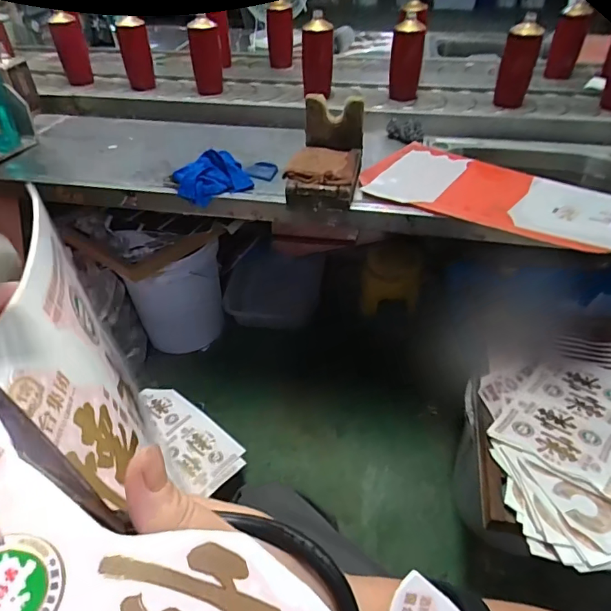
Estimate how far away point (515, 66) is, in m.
1.124
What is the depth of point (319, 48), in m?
1.196
